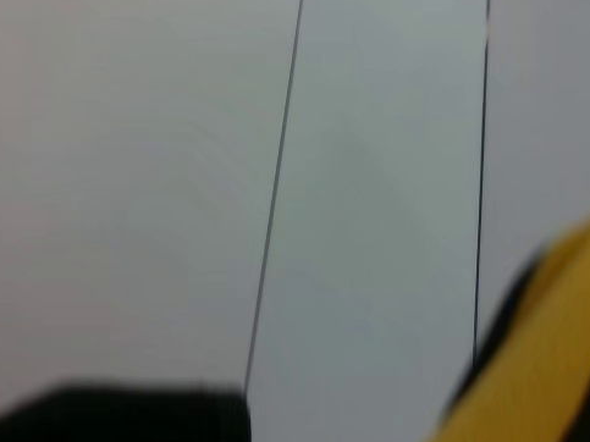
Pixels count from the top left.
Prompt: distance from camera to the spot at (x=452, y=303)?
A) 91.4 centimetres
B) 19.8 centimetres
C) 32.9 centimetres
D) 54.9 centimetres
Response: A

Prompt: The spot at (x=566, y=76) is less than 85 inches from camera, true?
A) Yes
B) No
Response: A

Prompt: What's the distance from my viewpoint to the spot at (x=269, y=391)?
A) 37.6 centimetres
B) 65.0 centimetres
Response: B

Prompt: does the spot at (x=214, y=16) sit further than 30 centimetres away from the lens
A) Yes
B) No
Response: A

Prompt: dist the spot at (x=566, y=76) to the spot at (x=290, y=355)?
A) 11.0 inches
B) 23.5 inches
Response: B

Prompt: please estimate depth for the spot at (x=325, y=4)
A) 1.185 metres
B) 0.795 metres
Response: B

